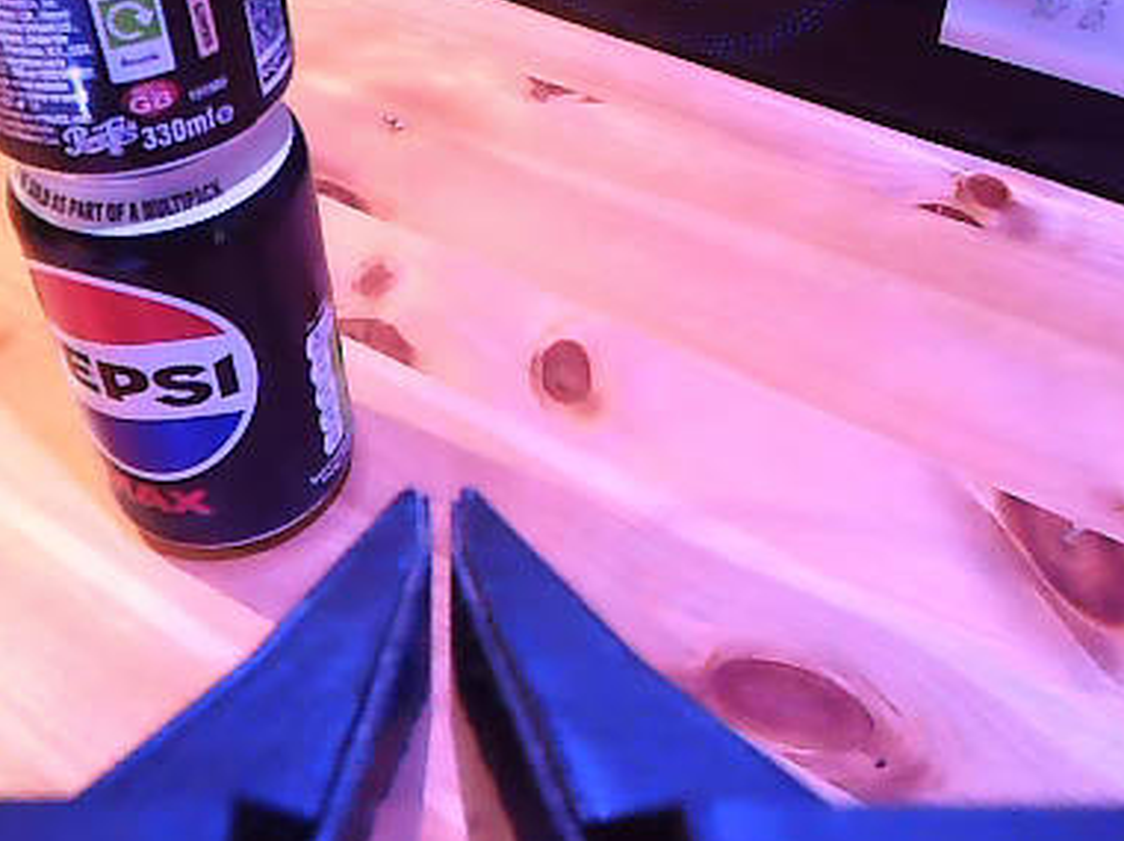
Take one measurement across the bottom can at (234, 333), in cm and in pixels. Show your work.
Real size ≈ 6.0 cm
Opposite edges: (68, 375), (331, 310)
Size in pixels = sqrt((331 - 68)^2 + (375 - 310)^2) = 271 px
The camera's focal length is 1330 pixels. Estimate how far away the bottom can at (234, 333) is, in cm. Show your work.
Depth = focal length * real size / size in pixels = 1330 * 6.0 / 271 = 29.4 cm
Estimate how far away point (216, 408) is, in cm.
29.4
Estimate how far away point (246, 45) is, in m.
0.25
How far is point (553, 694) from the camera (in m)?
0.09
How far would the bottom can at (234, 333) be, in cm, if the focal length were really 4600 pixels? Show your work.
Depth = focal length * real size / size in pixels = 4600 * 6.0 / 271 = 101.8 cm
